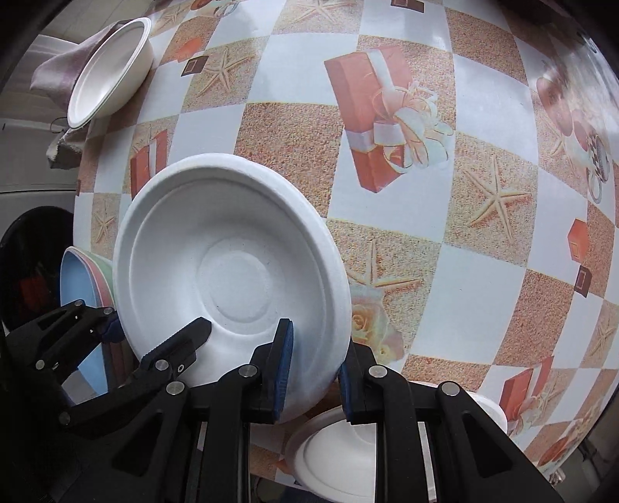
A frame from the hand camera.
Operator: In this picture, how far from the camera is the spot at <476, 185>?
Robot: 11 centimeters
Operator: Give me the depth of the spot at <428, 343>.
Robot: 12 centimeters
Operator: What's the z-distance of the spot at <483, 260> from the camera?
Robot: 11 centimeters
